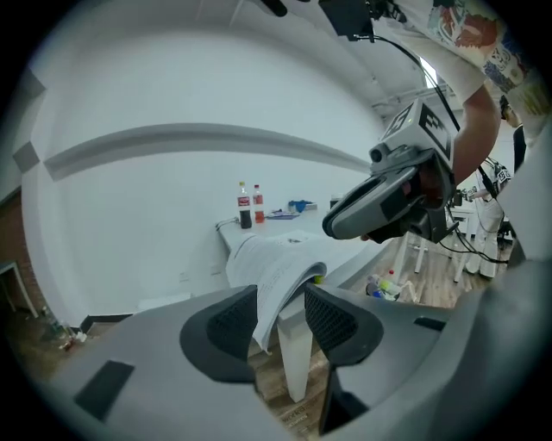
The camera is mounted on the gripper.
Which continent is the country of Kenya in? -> Africa
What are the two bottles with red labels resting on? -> They are standing on the table by the wall.
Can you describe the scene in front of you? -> I see a white room with a table against the wall, holding bottles, a few small items and a large sheet covered in fine markings that hangs over the edge. On the right, a person's arm is near another grey device with a black-and-white marker on it. My own grey and black gripper jaws are at the bottom of the view.
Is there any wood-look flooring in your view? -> Yes, there is.
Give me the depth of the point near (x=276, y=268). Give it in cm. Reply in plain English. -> 19.5 cm, roughly.
